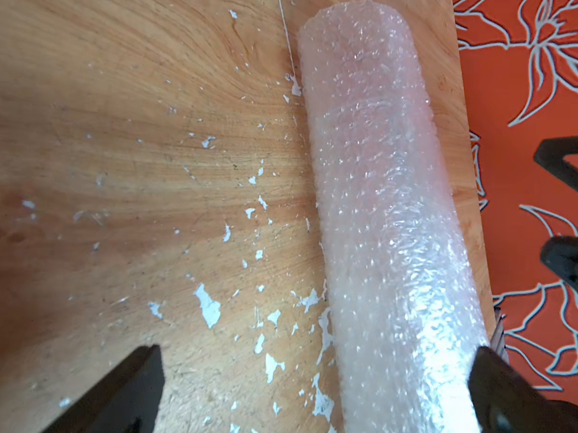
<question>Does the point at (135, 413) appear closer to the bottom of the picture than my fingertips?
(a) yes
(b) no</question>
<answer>(a) yes</answer>
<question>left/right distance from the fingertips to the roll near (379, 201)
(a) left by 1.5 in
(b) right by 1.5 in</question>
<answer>(b) right by 1.5 in</answer>
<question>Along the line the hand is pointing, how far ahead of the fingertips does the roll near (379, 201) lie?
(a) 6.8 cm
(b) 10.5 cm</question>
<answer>(b) 10.5 cm</answer>
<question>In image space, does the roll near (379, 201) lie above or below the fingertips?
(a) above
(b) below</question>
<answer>(a) above</answer>
